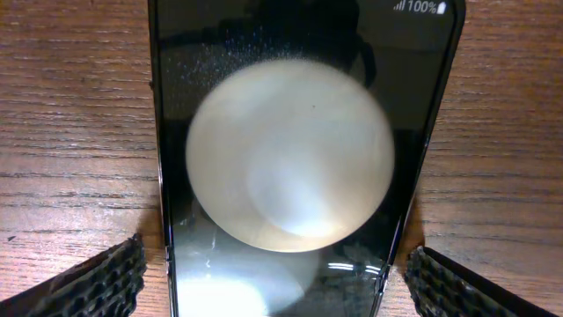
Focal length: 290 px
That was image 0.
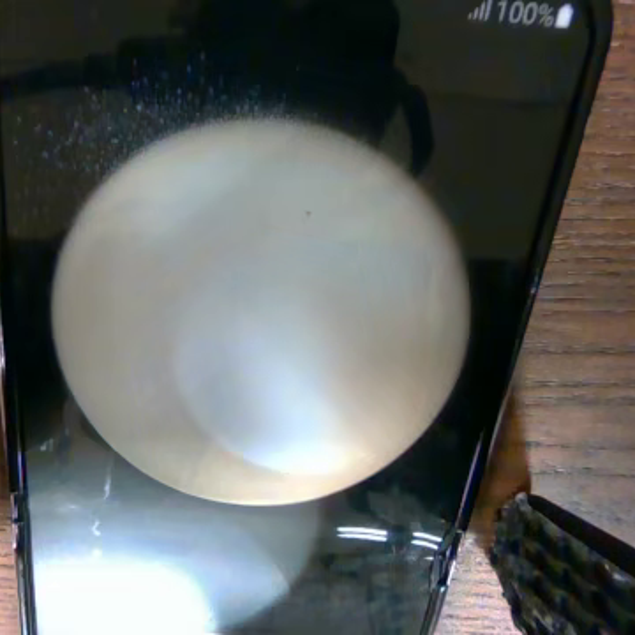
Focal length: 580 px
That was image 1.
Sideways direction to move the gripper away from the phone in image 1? left
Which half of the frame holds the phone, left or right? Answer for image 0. right
